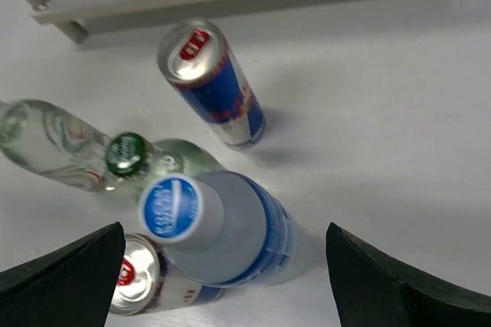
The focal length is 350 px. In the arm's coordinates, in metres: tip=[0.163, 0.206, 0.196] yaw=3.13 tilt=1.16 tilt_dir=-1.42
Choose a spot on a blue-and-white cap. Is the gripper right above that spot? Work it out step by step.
Blue-and-white cap: pixel (179, 210)
Where the gripper would land: (223, 235)
Gap right in the picture ≈ -0.010 m
Gap up in the picture ≈ 0.008 m
Picture right, in the arm's axes = (cos(yaw), sin(yaw)) = (cos(3.13), sin(3.13)) = (-1.000, 0.012)
Picture up, in the arm's axes = (-sin(yaw), cos(yaw)) = (-0.012, -1.000)
Move = gap right · picture right + gap up · picture up = -0.010 · (-1.000, 0.012) + 0.008 · (-0.012, -1.000) = (0.010, -0.008) m
Target = tip + move = (0.163, 0.206) + (0.010, -0.008) = (0.173, 0.198) m
Distance to move = √(0.010² + (-0.008)²) = 0.013 m
Lined up (within 0.02 m)? 0.013 < 0.02, so yes
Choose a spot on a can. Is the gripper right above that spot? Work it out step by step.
Can: pixel (197, 63)
Where the gripper would land: (223, 235)
Gap right in the picture ≈ -0.042 m
Gap up in the picture ≈ 0.128 m
Picture right, in the arm's axes = (cos(yaw), sin(yaw)) = (cos(3.13), sin(3.13)) = (-1.000, 0.012)
Picture up, in the arm's axes = (-sin(yaw), cos(yaw)) = (-0.012, -1.000)
Move = gap right · picture right + gap up · picture up = -0.042 · (-1.000, 0.012) + 0.128 · (-0.012, -1.000) = (0.040, -0.129) m
Target = tip + move = (0.163, 0.206) + (0.040, -0.129) = (0.203, 0.077) m
Distance to move = √(0.040² + (-0.129)²) = 0.135 m
Lined up (within 0.02 m)? 0.135 ≥ 0.02, so no
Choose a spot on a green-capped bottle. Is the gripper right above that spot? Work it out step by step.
Green-capped bottle: pixel (38, 135)
Where the gripper would land: (223, 235)
Gap right in the picture ≈ -0.187 m
Gap up in the picture ≈ 0.096 m
Picture right, in the arm's axes = (cos(yaw), sin(yaw)) = (cos(3.13), sin(3.13)) = (-1.000, 0.012)
Picture up, in the arm's axes = (-sin(yaw), cos(yaw)) = (-0.012, -1.000)
Move = gap right · picture right + gap up · picture up = -0.187 · (-1.000, 0.012) + 0.096 · (-0.012, -1.000) = (0.186, -0.098) m
Target = tip + move = (0.163, 0.206) + (0.186, -0.098) = (0.349, 0.108) m
Distance to move = √(0.186² + (-0.098)²) = 0.210 m
Lined up (within 0.02 m)? 0.210 ≥ 0.02, so no
